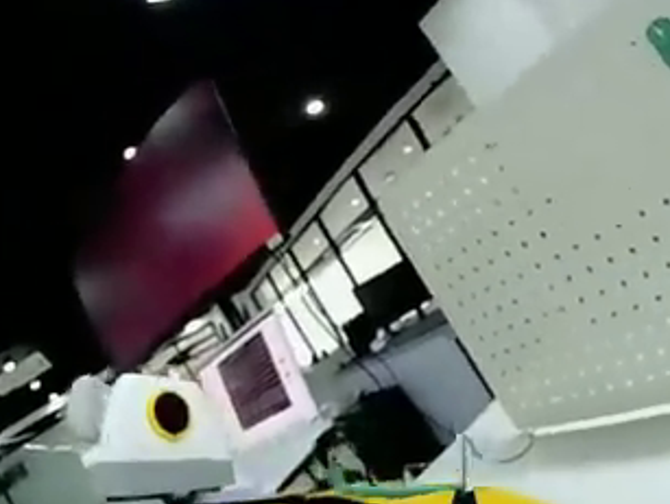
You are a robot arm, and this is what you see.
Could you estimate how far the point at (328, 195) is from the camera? 5457 millimeters.
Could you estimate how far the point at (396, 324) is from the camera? 2983 millimeters.
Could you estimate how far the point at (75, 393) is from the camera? 215 millimeters.
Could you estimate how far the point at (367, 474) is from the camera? 3061 millimeters.
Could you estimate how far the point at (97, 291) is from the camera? 980 millimeters.
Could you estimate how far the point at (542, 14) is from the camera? 2358 millimeters.
